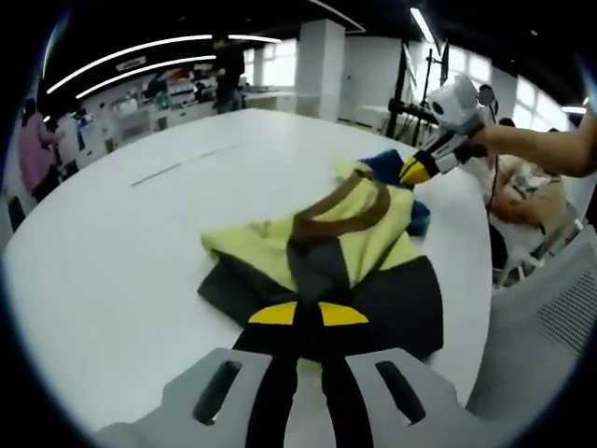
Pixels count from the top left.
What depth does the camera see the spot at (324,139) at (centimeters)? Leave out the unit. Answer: 50.3
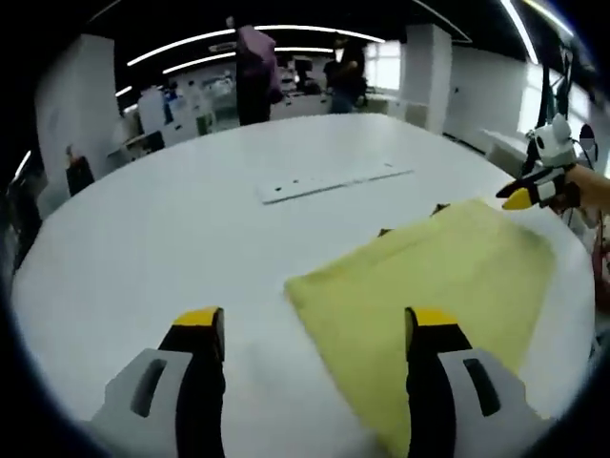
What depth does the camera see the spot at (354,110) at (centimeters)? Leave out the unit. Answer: 185.7
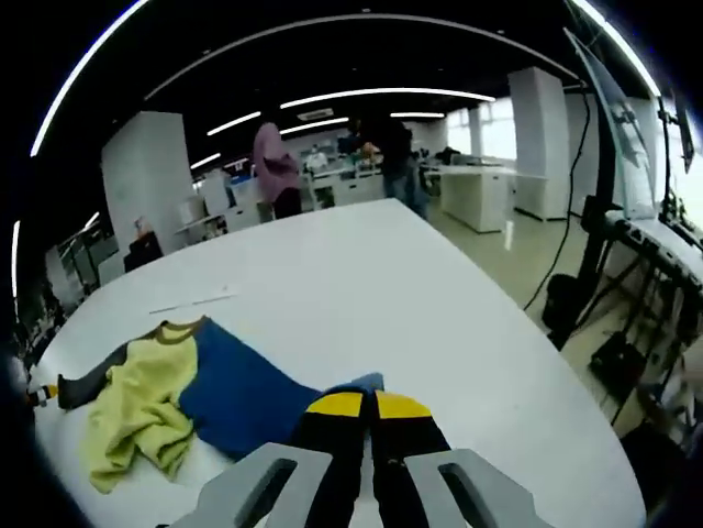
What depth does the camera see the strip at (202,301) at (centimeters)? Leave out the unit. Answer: 40.1
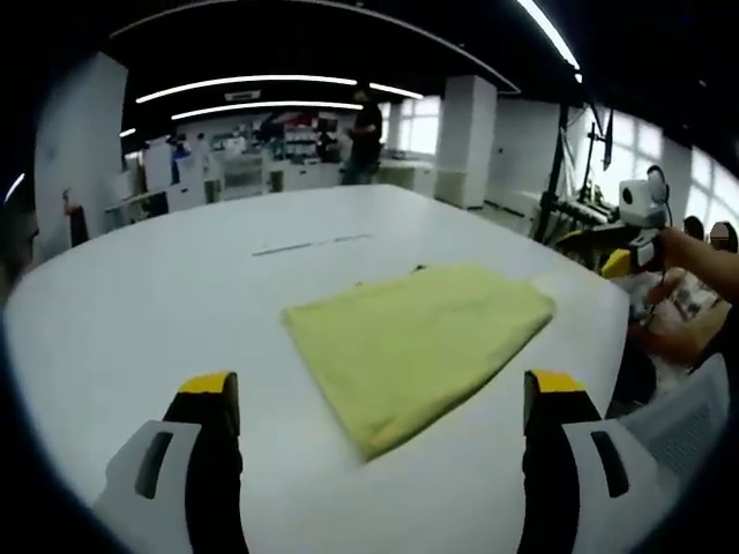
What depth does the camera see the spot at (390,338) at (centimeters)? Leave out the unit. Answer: 27.4
